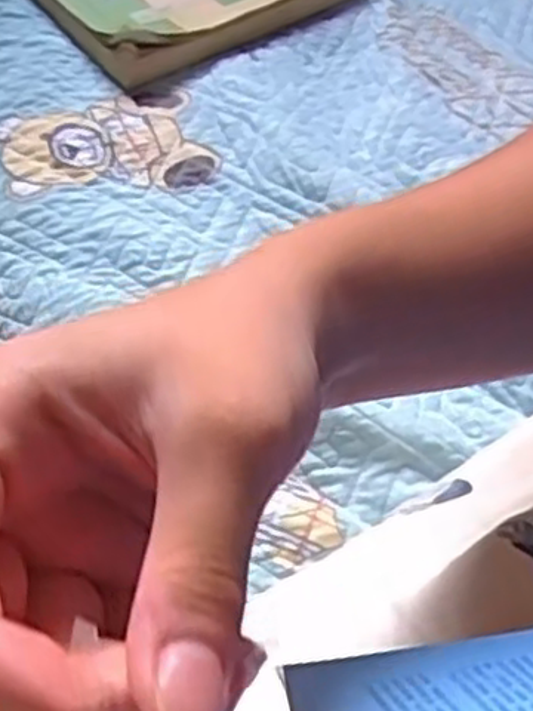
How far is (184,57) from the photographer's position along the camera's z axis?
0.708m

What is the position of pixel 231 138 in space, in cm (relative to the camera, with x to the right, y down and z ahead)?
(-2.5, -15.5, 66.3)

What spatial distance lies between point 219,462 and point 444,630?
0.185m

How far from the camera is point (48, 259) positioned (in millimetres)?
598

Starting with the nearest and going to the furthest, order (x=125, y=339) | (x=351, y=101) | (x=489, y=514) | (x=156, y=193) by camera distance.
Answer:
(x=125, y=339), (x=489, y=514), (x=156, y=193), (x=351, y=101)

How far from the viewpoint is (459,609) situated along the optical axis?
0.342 metres

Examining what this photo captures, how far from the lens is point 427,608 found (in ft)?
1.133

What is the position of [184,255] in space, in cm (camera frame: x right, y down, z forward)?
(-5.3, -6.4, 59.9)

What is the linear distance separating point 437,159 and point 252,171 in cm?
13.2

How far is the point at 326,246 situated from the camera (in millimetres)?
259

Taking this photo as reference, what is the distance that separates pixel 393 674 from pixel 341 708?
24mm

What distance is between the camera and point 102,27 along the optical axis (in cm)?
71.8

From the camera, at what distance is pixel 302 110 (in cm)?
68.3

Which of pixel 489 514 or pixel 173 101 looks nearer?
pixel 489 514

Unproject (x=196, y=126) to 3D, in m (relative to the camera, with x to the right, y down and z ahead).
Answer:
(-0.051, -0.166, 0.673)

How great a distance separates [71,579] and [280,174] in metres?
0.457

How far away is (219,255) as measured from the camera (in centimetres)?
60.4

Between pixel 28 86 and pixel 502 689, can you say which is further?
pixel 28 86

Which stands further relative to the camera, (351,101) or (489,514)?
(351,101)

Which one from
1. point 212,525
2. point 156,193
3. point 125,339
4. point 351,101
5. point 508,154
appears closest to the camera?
point 212,525

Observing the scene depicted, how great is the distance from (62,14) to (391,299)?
1.860 feet

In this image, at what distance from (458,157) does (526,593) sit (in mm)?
398

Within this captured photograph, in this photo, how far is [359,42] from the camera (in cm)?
74.3
